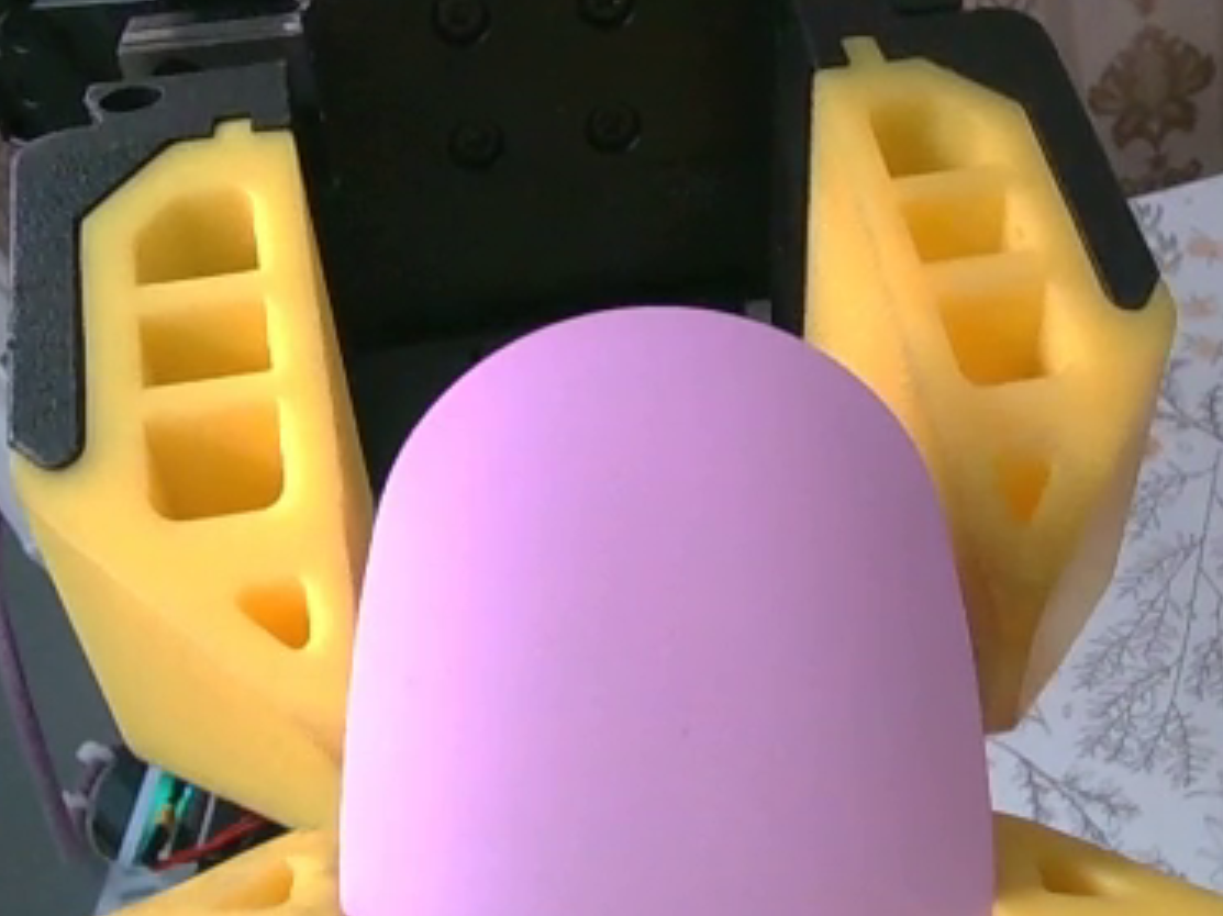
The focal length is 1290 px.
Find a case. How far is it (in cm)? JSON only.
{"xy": [654, 733], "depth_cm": 7.7}
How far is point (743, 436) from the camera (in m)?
0.088
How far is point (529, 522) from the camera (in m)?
0.085
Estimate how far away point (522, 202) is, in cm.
15.1
